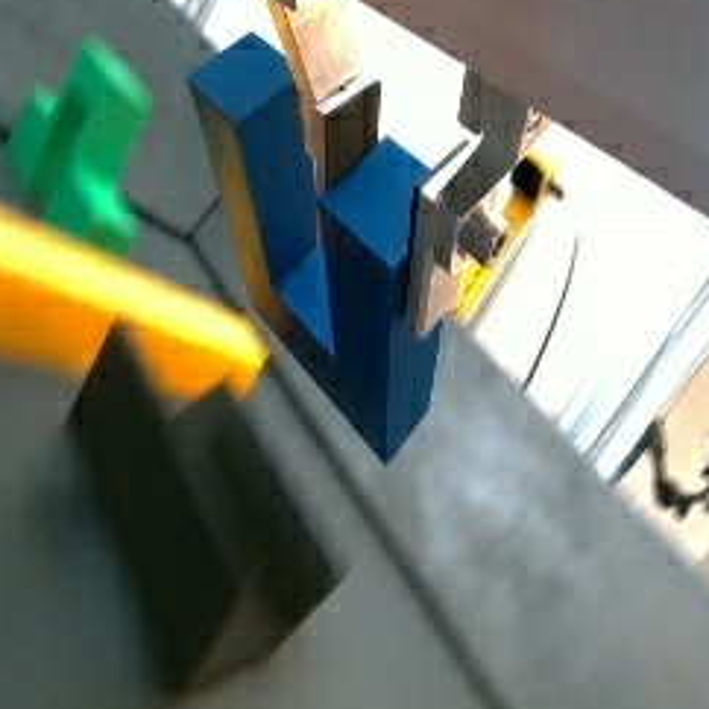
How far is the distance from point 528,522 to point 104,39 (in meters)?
0.530

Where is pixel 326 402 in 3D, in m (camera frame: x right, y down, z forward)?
(-0.027, 0.035, 0.446)

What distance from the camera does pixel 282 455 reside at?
0.360 meters

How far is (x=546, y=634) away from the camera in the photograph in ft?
1.140

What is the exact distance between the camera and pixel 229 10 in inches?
30.36

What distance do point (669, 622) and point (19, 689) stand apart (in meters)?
0.422

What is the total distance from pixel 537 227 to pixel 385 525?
0.356 metres

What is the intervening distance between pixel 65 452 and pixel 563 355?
0.502 meters

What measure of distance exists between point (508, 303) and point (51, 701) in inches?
21.15

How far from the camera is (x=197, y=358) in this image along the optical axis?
0.306 meters

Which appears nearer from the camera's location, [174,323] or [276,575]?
[276,575]

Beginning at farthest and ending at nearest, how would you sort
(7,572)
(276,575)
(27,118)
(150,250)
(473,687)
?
(150,250) → (27,118) → (473,687) → (276,575) → (7,572)

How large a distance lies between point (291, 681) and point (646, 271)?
1.629ft

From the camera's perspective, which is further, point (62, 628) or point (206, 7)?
point (206, 7)

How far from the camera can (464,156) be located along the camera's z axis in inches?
4.35

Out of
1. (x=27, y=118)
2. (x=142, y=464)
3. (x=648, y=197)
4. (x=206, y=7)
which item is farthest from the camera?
(x=206, y=7)

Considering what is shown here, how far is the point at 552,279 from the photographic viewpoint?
555 mm

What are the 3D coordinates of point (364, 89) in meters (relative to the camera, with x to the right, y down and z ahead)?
(0.003, -0.057, 0.131)

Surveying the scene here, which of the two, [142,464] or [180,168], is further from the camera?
[180,168]

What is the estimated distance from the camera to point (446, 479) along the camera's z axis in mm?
411

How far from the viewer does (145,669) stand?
0.545ft

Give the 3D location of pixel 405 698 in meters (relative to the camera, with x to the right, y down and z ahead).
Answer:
(0.030, 0.149, 0.262)

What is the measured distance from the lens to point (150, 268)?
42.7 centimetres
